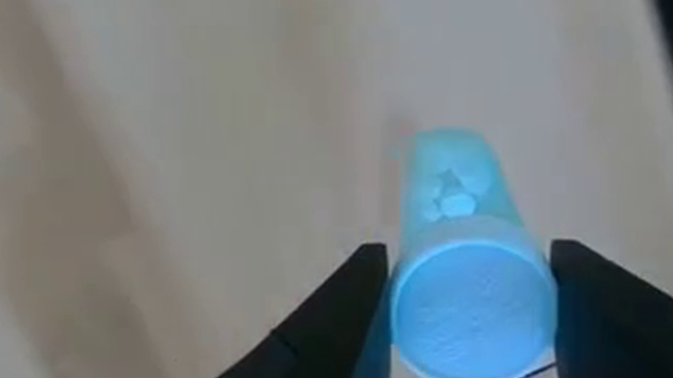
Input: Looking at this photo, what's the depth of the greenish bottle near [463, 284]?
Output: 94 mm
Input: Camera-to-surface at [137, 355] range?
Output: 305 mm
Input: Less than 120 mm between the lens and the surface at [274, 290]?
Output: No
